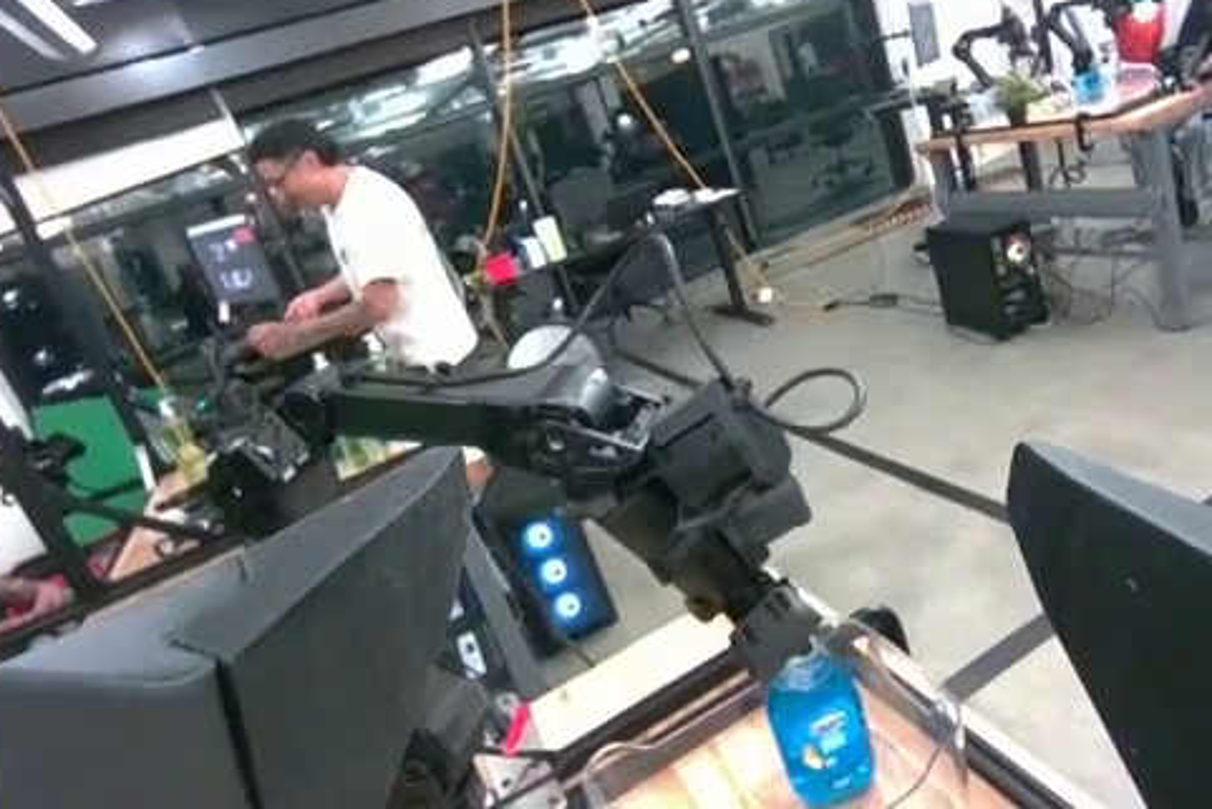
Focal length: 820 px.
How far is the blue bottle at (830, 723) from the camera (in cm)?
62.0
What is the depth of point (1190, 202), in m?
3.161
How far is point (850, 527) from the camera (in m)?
2.586
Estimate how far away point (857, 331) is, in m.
4.273
